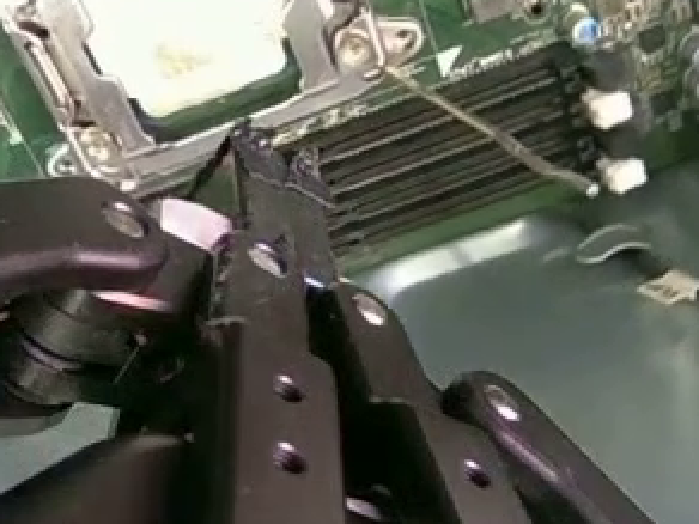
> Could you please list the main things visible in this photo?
The photo shows a black gripper, a green circuit board, a metal socket frame, a thin metal lever, a row of dark slots and a grey-green surface.
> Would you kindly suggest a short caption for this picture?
Robot gripper over a computer motherboard
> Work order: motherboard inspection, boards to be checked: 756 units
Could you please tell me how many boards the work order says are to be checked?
The work order says 756 units are to be checked.
> How big is the depth gap between the locking lever at x=496, y=135 and the lowered cpu cover at x=41, y=37 in metres? Just the number.
0.035
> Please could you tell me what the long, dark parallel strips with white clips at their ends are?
They are memory slots on the motherboard.
